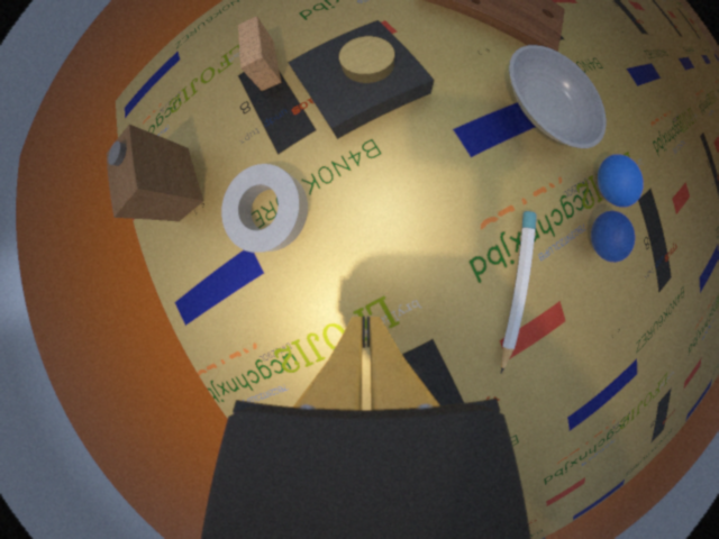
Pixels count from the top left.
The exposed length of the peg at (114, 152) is 0.6 cm.
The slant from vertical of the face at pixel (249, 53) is 90°.
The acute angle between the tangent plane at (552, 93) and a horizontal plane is 1°.
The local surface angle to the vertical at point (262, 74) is 0°.
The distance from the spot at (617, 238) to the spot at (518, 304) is 9.2 cm.
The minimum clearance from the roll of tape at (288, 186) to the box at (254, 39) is 7.7 cm.
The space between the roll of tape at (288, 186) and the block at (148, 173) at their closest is 3.6 cm.
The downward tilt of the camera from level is 81°.
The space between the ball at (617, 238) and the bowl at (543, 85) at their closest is 4.9 cm.
